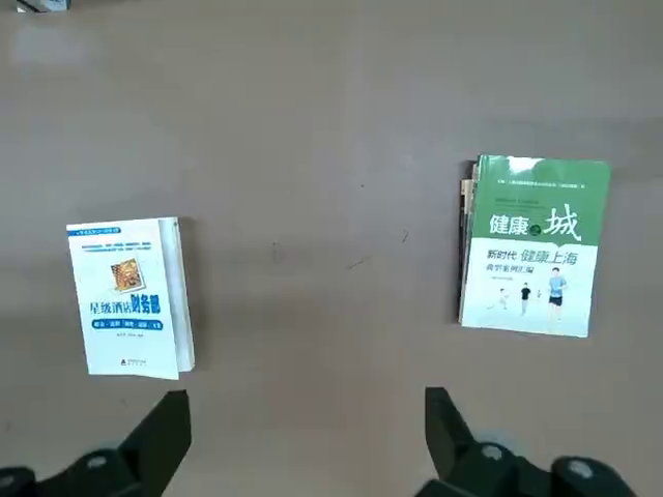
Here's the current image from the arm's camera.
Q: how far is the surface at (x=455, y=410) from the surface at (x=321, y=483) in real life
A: 632 millimeters
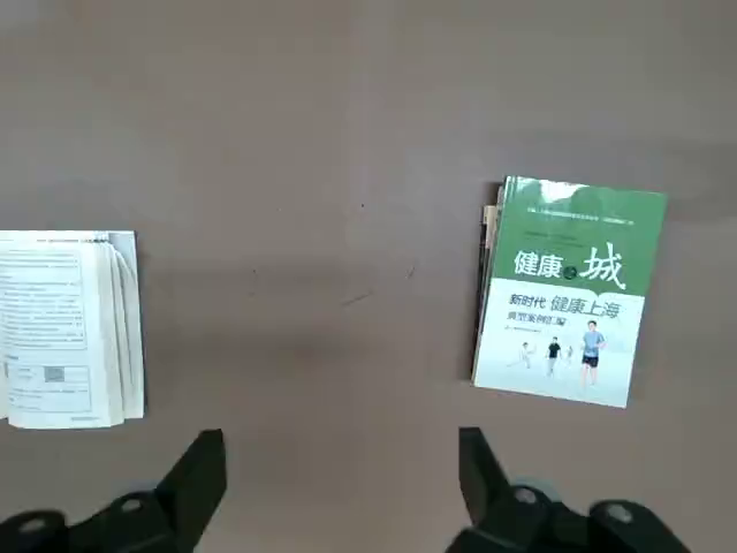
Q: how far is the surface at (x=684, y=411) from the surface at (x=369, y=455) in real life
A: 394 millimeters
